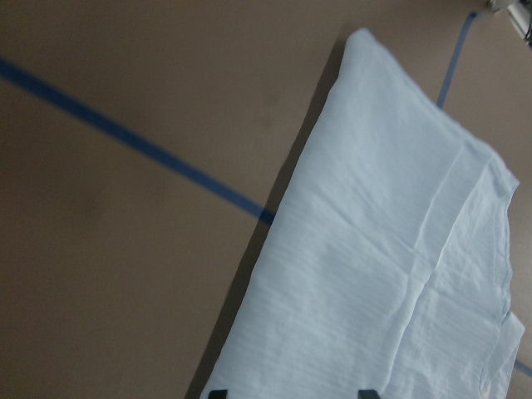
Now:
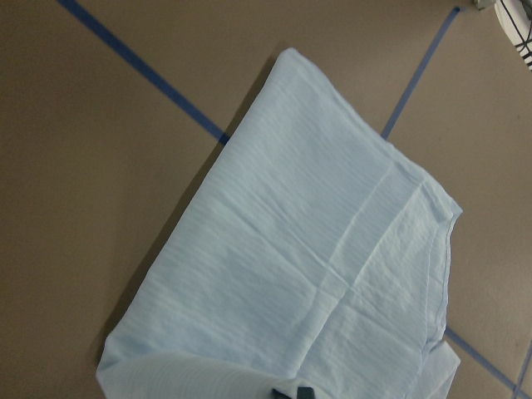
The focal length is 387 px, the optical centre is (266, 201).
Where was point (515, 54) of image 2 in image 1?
[528, 54]
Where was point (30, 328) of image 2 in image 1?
out of view
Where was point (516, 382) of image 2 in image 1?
out of view
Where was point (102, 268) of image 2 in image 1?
out of view
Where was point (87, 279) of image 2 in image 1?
out of view
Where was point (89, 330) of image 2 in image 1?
out of view
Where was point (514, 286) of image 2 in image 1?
out of view
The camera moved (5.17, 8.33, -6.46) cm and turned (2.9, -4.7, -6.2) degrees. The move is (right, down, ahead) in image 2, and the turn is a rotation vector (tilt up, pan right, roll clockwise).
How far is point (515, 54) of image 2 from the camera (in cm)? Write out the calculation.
In image 1: (528, 54)
Lens distortion: small
Without the rotation = (528, 54) rotated by (-2.9, 4.7, 6.2) degrees = (587, 99)
Shift in x = 587 − 515 = 72 px
Pixels from centre = 587 − 266 = 321 px
Depth = (focal length × move right − pixels from centre × move ahead) / shift = (387 × 5.17 − 321 × (-6.46)) / 72 = (2000.79 − (-2073.66)) / 72 = 4074.45 / 72 = 56.6 cm
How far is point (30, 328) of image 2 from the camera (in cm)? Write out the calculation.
In image 1: out of view, so can't triangulate
Depth ≈ 28.0 cm
